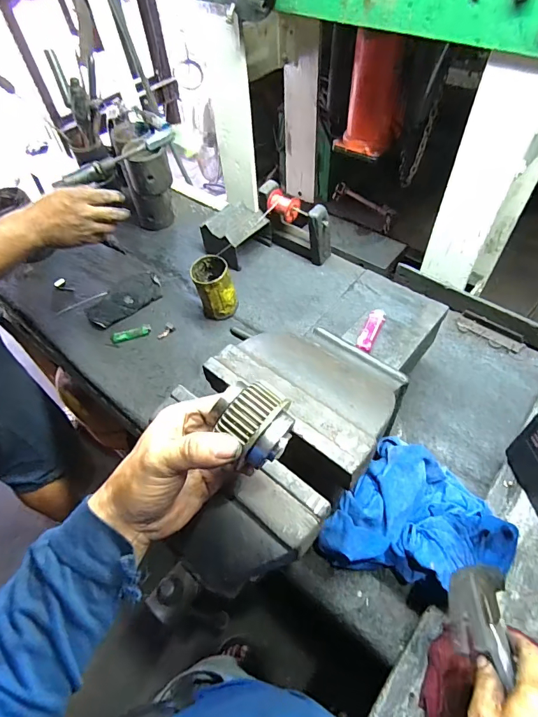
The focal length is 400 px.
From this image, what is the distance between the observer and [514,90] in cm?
62.4

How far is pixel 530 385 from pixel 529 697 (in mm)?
510

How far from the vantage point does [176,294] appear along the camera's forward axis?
0.907m

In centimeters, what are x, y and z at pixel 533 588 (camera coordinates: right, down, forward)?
(33.5, 29.2, 50.5)

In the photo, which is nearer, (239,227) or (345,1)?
(345,1)

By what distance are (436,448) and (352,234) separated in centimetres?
78.5

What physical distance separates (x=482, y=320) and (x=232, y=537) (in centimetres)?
66.2

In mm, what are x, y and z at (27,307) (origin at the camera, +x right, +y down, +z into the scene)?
(-566, -120, 934)

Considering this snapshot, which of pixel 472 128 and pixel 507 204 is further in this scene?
pixel 507 204

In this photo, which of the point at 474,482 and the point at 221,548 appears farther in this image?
the point at 474,482

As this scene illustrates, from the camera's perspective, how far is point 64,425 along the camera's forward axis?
1058mm

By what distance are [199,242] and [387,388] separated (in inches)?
27.63

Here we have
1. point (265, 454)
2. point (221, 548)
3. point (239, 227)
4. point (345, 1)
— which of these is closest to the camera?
point (265, 454)

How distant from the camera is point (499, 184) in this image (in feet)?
2.415

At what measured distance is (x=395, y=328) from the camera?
61.5 cm

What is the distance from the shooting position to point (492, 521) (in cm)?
50.7

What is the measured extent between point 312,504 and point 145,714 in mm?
356

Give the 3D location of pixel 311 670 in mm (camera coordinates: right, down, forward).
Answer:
(118, 872, 1112)

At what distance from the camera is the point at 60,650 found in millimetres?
286

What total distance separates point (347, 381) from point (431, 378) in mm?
360

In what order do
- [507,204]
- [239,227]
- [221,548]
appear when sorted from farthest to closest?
[507,204] → [239,227] → [221,548]

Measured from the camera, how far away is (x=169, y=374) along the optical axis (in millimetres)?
781

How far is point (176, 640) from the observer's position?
3.991 ft
